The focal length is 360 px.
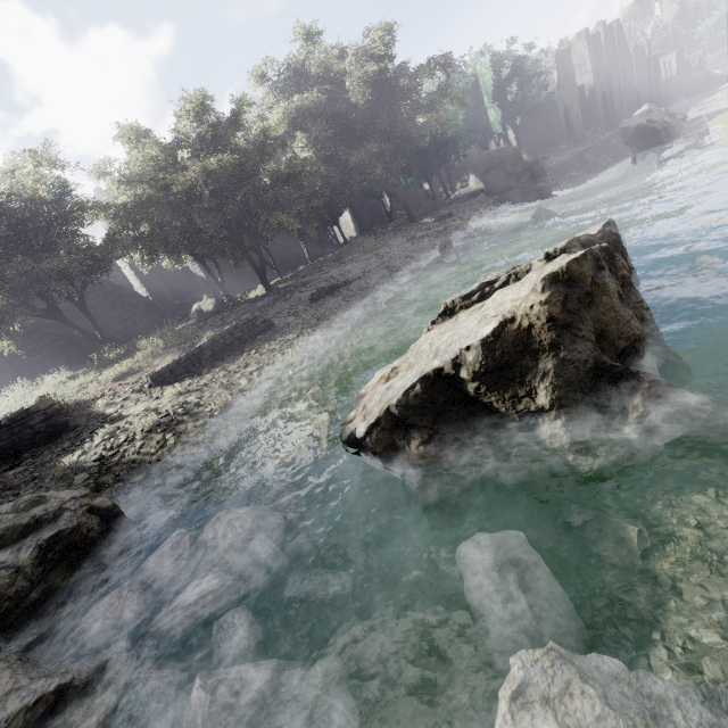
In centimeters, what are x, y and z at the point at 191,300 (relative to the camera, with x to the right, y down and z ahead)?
(-1340, -491, 2830)

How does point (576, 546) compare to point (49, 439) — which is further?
point (49, 439)

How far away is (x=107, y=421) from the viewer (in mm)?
8312

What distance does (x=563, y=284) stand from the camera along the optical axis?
3150 mm

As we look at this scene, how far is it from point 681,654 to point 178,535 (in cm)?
510

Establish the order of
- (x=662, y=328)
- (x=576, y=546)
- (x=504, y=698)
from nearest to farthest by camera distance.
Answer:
1. (x=504, y=698)
2. (x=576, y=546)
3. (x=662, y=328)

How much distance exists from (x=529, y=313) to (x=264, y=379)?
23.1ft

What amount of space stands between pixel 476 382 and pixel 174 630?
3.98 metres

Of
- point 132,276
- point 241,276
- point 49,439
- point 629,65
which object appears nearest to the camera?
point 49,439

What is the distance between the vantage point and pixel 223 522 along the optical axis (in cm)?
448

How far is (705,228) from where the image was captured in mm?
9367

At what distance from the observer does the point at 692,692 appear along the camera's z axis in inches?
87.4

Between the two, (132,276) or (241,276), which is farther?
(241,276)

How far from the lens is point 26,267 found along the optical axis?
519 inches

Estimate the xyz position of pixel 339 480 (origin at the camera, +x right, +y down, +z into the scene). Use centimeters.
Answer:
(-39, 184, 576)

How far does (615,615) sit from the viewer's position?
3055 mm

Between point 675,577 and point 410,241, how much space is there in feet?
60.0

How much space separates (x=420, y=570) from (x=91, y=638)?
3.49 metres

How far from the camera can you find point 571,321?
321 cm

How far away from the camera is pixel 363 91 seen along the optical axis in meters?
20.5

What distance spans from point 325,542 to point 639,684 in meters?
3.31

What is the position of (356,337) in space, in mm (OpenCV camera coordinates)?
(-202, -732, 9969)

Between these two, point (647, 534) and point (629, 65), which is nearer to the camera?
point (647, 534)
